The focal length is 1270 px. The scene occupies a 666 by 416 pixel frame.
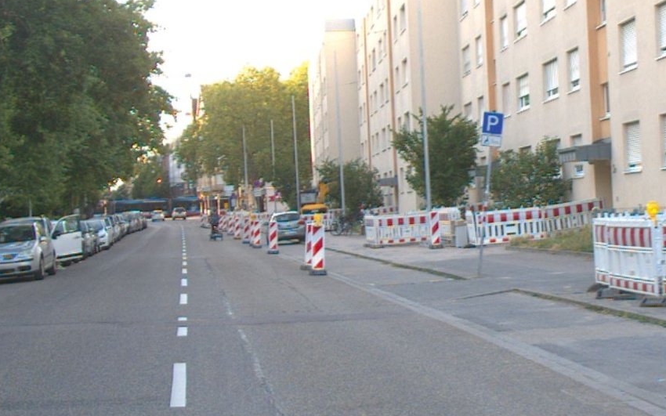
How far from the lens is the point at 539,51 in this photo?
47.2 m

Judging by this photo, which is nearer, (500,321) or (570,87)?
(500,321)

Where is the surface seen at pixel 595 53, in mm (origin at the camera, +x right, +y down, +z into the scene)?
(8375, -4708, 39830)

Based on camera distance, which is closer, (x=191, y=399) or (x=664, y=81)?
(x=191, y=399)

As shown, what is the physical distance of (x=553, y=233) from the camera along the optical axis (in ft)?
128

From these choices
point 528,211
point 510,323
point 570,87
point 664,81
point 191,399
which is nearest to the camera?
point 191,399

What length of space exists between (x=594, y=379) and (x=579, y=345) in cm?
257

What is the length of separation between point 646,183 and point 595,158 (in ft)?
13.1

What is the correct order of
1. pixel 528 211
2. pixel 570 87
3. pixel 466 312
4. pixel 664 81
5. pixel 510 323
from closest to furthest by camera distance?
pixel 510 323, pixel 466 312, pixel 664 81, pixel 528 211, pixel 570 87

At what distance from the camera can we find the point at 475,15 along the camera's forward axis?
60621 millimetres

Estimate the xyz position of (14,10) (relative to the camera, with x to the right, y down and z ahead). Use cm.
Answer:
(-806, -479, 3334)

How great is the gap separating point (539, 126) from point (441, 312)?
30192 millimetres

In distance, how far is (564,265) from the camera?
27.1 m

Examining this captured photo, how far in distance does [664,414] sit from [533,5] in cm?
4000

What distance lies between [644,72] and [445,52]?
32589 mm

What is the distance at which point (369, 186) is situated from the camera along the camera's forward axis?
78.5 meters

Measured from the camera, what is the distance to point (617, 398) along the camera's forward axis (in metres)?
10.00

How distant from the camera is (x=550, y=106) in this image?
150 feet

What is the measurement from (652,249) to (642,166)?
18.8 meters

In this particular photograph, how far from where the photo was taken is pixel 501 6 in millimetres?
54414

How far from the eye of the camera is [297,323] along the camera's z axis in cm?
1771

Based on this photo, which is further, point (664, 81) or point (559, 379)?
point (664, 81)

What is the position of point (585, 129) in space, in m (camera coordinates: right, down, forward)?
(8.27, -2.45, 40.91)
